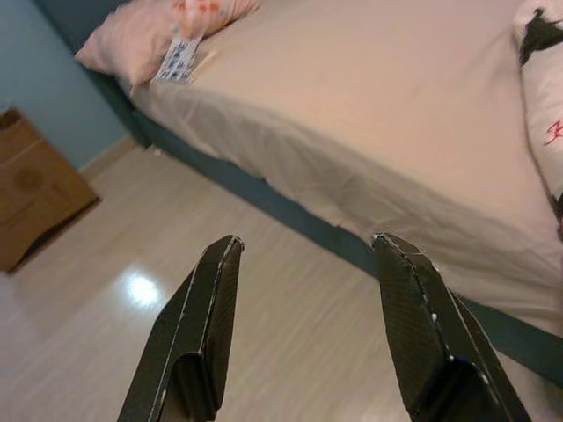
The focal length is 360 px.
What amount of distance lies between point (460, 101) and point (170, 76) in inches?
31.57

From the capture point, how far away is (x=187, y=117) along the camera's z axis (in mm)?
1087

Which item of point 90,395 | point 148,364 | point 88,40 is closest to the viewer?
point 148,364

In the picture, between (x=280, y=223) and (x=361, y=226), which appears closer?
(x=361, y=226)

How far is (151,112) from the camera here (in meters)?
1.280

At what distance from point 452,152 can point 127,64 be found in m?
1.002

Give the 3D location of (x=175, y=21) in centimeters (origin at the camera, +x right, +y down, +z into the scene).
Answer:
(-35.6, -62.9, 117.8)

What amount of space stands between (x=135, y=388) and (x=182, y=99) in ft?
3.548

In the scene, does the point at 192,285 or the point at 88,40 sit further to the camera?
the point at 88,40

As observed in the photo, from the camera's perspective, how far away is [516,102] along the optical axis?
2.267 ft

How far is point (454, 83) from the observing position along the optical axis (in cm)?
76.0

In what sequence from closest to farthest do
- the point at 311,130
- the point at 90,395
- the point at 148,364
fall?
1. the point at 148,364
2. the point at 311,130
3. the point at 90,395

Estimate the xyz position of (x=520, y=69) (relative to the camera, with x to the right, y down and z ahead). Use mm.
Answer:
(481, -297, 737)

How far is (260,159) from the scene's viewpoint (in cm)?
92.5

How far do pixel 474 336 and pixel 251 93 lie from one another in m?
0.888

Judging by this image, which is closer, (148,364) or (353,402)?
(148,364)

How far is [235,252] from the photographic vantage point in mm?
98

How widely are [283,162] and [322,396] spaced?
55.3 centimetres

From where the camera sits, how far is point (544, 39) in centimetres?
67.8

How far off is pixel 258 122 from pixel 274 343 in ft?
1.840

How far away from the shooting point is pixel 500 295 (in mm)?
633

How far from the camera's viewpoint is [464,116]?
0.693 meters

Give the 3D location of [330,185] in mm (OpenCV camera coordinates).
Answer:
(100, -63, 797)
